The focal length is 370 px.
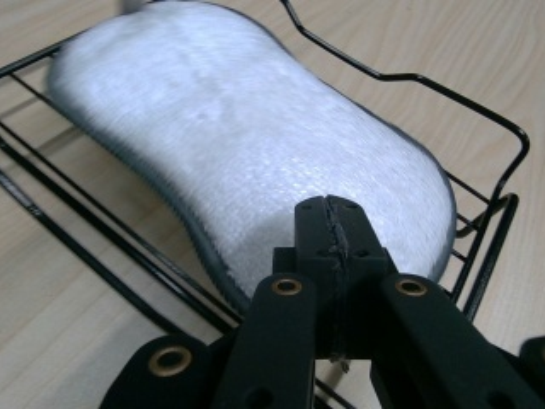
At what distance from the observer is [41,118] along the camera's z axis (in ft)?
0.616

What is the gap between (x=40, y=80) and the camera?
20.0 cm

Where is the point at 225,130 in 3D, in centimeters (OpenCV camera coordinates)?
(-1.5, -2.4, 12.2)

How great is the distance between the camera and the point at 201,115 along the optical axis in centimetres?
13.3

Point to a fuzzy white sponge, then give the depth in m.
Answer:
(246, 154), 0.113 m

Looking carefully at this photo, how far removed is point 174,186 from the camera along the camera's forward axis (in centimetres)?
10.9

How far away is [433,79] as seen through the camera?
25.3 cm

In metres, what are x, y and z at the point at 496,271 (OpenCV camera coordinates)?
(0.112, 0.034, 0.178)

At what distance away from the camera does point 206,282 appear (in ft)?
0.509

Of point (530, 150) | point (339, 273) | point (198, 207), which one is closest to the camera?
point (339, 273)

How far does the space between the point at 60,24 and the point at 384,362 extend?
253 millimetres

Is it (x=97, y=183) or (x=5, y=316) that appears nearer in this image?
(x=5, y=316)

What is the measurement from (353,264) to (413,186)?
6.5cm

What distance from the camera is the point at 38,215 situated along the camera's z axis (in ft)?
0.524

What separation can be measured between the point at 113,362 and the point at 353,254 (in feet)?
0.343

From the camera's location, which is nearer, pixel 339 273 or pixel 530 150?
pixel 339 273

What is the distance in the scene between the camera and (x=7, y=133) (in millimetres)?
180

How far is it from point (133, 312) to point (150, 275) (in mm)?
16

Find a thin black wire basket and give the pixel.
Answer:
(487, 230)
